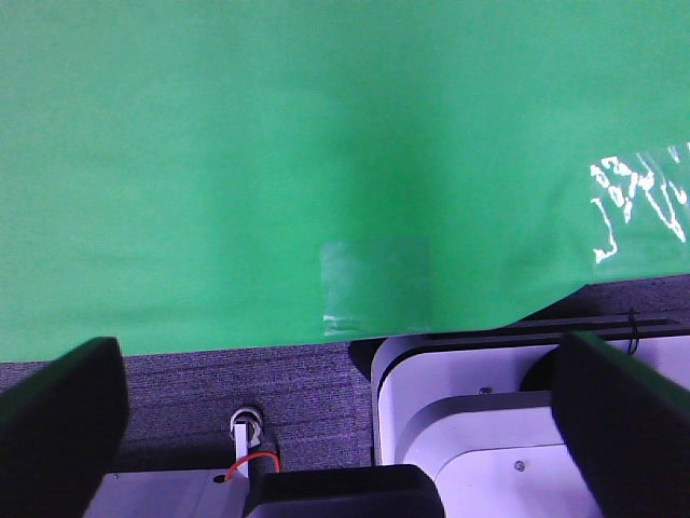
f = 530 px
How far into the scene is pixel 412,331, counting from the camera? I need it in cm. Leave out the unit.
31.0
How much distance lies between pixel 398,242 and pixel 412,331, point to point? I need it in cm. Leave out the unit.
5.3
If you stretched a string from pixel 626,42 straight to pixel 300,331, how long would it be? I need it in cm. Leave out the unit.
24.7
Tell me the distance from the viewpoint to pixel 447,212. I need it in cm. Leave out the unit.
30.5
